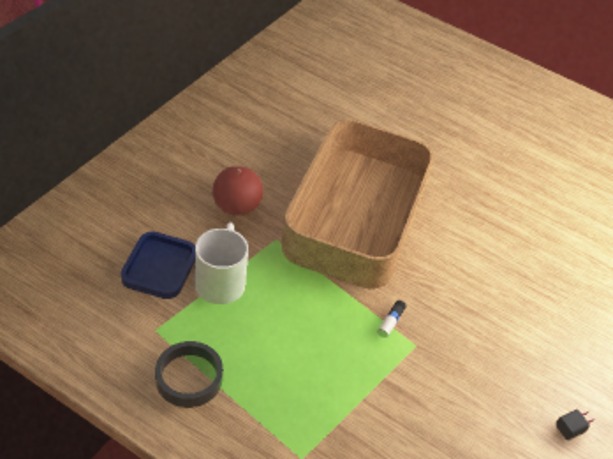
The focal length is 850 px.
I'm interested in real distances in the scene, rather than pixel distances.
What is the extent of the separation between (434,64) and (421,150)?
1.128 feet

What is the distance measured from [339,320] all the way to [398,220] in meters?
0.237

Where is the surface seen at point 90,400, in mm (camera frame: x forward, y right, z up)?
(1148, -288, -228)

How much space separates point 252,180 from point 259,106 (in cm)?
27.5

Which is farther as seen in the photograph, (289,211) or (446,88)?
(446,88)

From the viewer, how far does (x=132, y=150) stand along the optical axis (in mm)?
1473

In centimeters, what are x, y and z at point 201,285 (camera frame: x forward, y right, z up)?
(125.8, -15.4, -8.3)

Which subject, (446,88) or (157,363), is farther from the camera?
(446,88)

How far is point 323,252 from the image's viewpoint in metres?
1.298

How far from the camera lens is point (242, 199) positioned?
1347 mm

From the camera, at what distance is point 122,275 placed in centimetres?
127.3

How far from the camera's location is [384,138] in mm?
1479

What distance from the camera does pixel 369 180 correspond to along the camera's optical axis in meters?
1.483

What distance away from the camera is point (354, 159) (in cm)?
151.5

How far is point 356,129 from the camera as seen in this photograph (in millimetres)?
1487

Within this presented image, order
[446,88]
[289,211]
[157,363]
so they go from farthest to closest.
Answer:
[446,88]
[289,211]
[157,363]

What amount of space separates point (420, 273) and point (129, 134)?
563 mm
